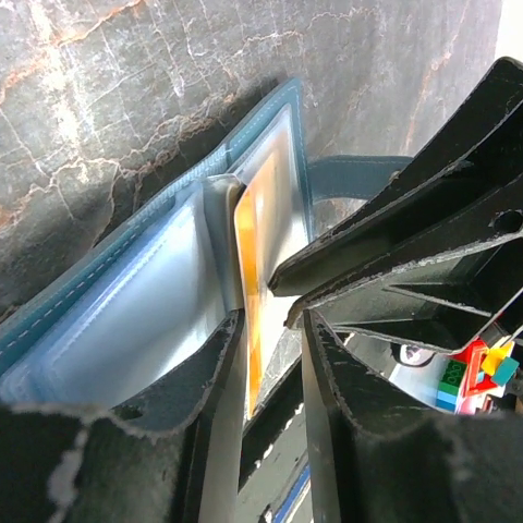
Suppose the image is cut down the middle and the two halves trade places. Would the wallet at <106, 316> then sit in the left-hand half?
No.
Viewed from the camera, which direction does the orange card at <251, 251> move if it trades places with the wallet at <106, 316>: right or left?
Left.
